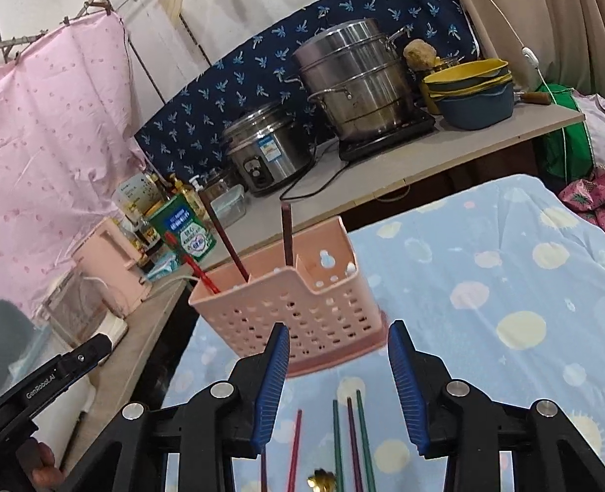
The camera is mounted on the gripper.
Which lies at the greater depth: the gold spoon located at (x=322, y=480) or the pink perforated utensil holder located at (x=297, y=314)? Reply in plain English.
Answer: Looks like the pink perforated utensil holder.
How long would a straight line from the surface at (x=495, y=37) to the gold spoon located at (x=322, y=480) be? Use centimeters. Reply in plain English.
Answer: Roughly 121.6cm.
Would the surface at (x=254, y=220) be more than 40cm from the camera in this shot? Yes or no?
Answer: Yes
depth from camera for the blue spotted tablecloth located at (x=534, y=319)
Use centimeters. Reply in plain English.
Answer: Looks like 24.1cm.
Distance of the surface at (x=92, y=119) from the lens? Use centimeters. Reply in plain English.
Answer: Approximately 93.9cm.
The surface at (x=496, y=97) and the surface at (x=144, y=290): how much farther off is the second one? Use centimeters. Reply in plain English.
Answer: I'd say 23.9cm.
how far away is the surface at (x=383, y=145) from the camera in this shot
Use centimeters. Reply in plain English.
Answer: Its depth is about 76.7cm.
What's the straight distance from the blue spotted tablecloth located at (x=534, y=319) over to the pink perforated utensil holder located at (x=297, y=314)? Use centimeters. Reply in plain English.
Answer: About 25.1cm apart.
